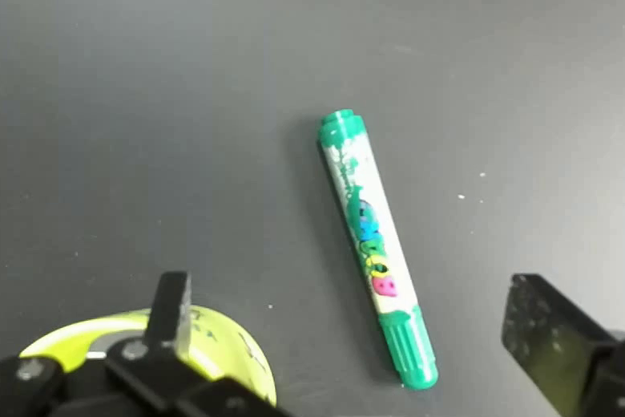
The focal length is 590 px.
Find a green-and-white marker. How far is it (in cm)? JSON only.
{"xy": [373, 231], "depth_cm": 24.4}
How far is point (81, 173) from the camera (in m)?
0.276
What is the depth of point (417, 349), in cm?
24.1
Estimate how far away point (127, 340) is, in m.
0.116
